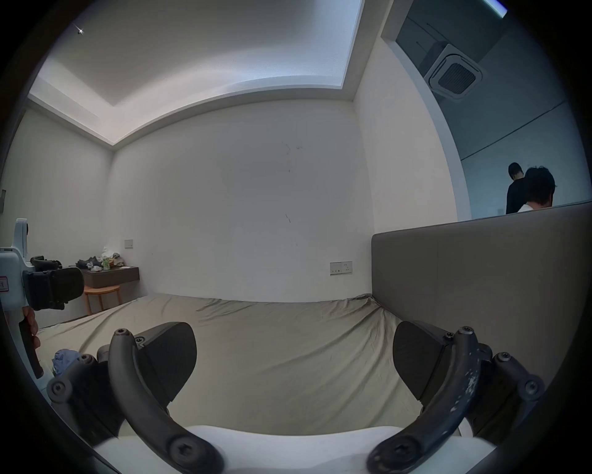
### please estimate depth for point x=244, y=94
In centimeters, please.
124.3

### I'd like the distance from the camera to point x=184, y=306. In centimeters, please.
107.3

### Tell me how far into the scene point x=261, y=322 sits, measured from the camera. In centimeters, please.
92.5

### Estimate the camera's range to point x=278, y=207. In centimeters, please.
133.3

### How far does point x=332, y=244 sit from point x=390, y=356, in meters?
0.906

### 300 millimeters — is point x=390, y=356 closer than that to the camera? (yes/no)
No.

